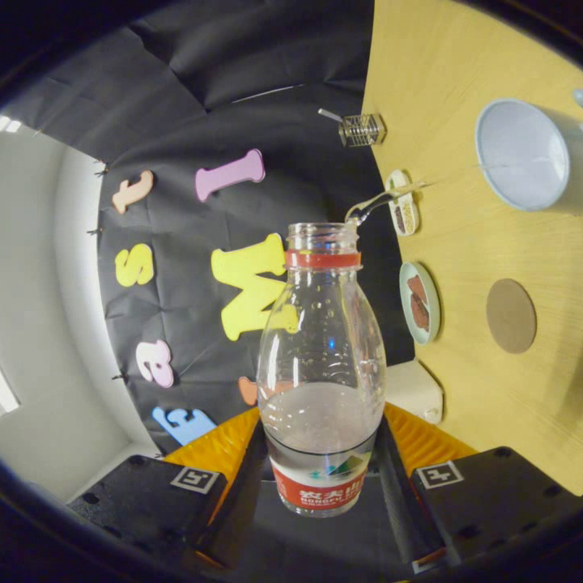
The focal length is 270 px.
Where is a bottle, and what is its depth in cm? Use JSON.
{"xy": [321, 364], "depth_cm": 9.2}
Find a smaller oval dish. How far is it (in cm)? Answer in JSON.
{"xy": [403, 204], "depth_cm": 52.6}
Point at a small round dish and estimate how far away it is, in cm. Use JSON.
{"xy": [419, 302], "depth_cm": 56.3}
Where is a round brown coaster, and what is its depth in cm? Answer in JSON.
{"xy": [511, 316], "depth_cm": 26.1}
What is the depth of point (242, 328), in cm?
91.4
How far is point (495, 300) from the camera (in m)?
0.29
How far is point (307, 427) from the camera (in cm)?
9.1
